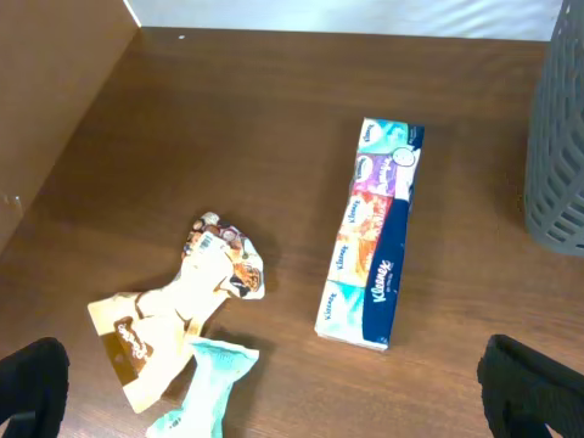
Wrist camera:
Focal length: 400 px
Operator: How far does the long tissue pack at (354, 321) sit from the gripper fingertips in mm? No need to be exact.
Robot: 310
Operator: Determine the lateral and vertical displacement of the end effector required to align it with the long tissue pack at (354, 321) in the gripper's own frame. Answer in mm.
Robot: 64 to the right and 190 down
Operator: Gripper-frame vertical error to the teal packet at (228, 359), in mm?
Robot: 253 down
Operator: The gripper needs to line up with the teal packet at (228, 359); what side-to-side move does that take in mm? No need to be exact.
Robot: 67 to the left
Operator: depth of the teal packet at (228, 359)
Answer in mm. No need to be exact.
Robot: 429
